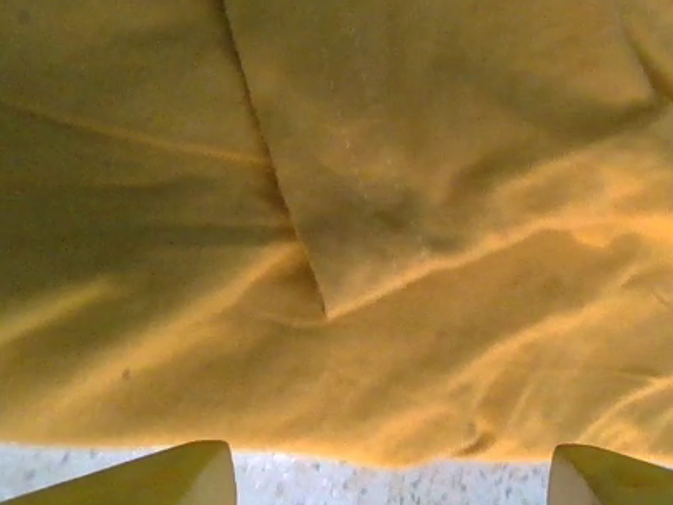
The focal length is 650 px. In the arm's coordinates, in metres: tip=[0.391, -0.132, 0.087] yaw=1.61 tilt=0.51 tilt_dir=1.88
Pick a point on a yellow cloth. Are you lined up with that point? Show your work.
Yellow cloth: at (272, 145)
Spot straight below the gripper: (277, 334)
Gap right in the image ≈ 0.003 m
Gap up in the image ≈ 0.038 m
Image right, in the arm's axes = (cos(yaw), sin(yaw)) = (cos(1.61), sin(1.61)) = (-0.039, 0.999)
Image up, in the arm's axes = (-sin(yaw), cos(yaw)) = (-0.999, -0.039)
Move = gap right · image right + gap up · image up = 0.003 · (-0.039, 0.999) + 0.038 · (-0.999, -0.039) = (-0.038, 0.002) m
Target = tip + move = (0.391, -0.132) + (-0.038, 0.002) = (0.353, -0.130) m
Distance to move = √((-0.038)² + 0.002²) = 0.038 m
Lined up (within 0.02 m)? 0.038 ≥ 0.02, so no
